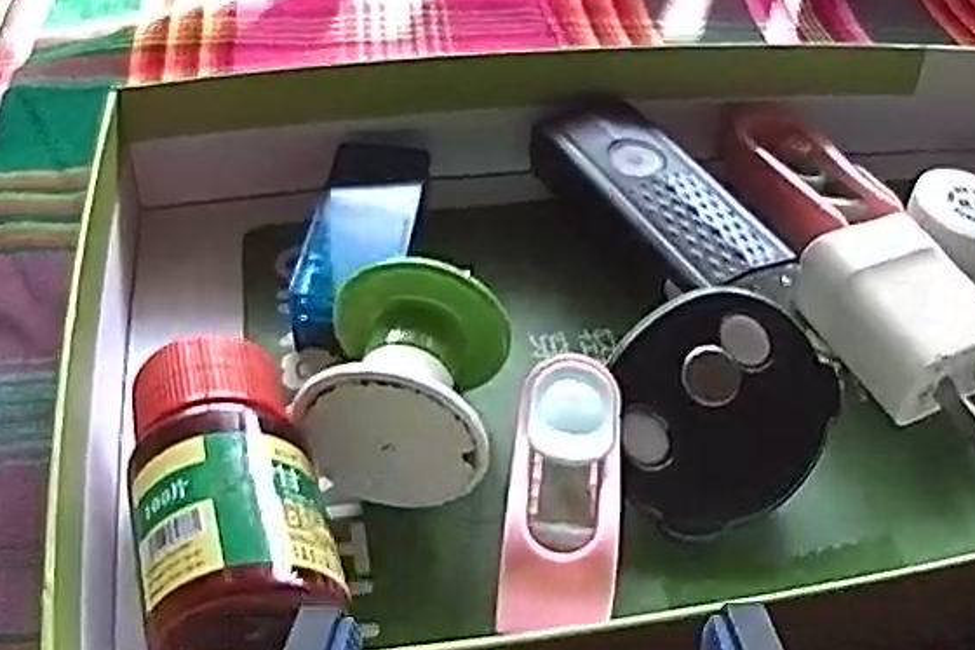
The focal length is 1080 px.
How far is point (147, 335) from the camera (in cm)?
21.8
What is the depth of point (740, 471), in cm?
18.9
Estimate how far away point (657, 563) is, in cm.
18.8
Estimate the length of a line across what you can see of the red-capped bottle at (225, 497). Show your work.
Actual size ≈ 3.0 cm
Endpoints: (129, 511), (319, 484)
Size in pixels = √((319 - 129)² + (511 - 484)²) = 192 px
